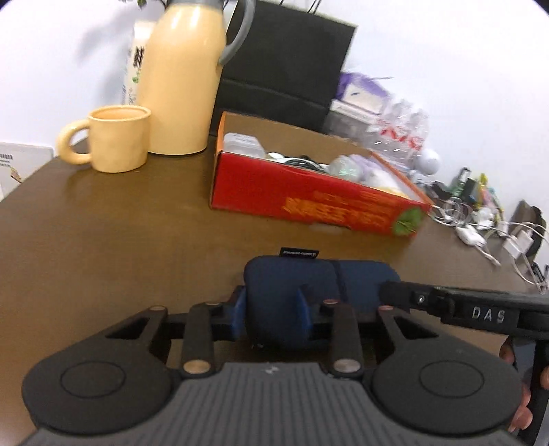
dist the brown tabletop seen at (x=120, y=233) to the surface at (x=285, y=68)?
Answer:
436 millimetres
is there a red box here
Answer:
yes
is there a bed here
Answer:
no
